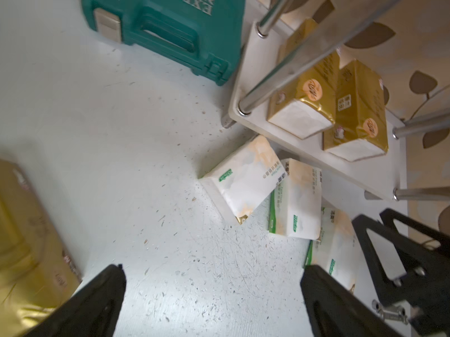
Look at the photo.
The green tool case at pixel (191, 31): nearer than 500 mm to the end effector's fingertips? Answer yes or no. Yes.
